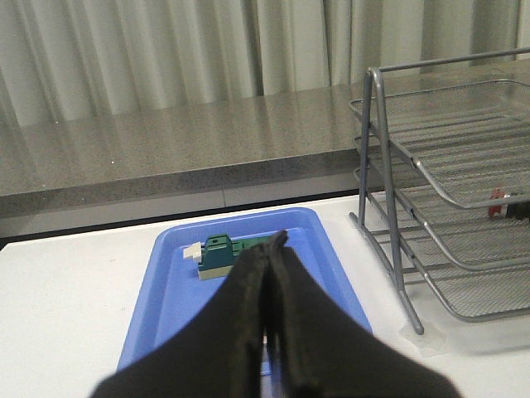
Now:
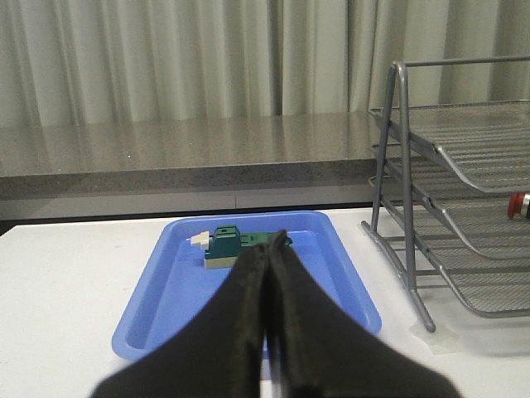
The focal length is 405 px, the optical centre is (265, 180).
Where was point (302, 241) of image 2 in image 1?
[293, 238]
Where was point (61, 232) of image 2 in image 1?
[54, 248]
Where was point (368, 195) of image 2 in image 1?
[354, 183]
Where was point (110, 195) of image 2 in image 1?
[98, 205]
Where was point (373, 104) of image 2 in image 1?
[354, 77]
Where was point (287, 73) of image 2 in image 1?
[266, 52]
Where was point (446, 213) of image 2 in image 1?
[428, 226]
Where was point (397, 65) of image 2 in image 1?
[372, 72]
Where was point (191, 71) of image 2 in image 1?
[167, 59]
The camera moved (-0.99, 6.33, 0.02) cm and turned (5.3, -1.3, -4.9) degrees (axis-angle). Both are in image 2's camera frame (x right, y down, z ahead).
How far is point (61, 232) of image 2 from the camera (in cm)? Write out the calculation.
Match in image 1: (54, 248)
Lens distortion: small
Without the rotation = (54, 248) rotated by (-5.3, 1.3, 4.9) degrees = (55, 268)
Shift in y = 268 - 232 = 36 px
Pixels from centre = 268 - 180 = 88 px
Depth = (focal length * move down - pixels from centre * move ahead) / shift = (405 * 6.33 - 88 * 0.02) / 36 = (2563.65 - 1.76) / 36 = 2561.89 / 36 = 71.2 cm
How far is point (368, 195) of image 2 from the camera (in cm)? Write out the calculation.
Match in image 1: (354, 183)
Lens distortion: small
Without the rotation = (354, 183) rotated by (-5.3, 1.3, 4.9) degrees = (362, 229)
Shift in y = 229 - 195 = 34 px
Pixels from centre = 229 - 180 = 49 px
Depth = (focal length * move down - pixels from centre * move ahead) / shift = (405 * 6.33 - 49 * 0.02) / 34 = (2563.65 - 0.98) / 34 = 2562.67 / 34 = 75.4 cm
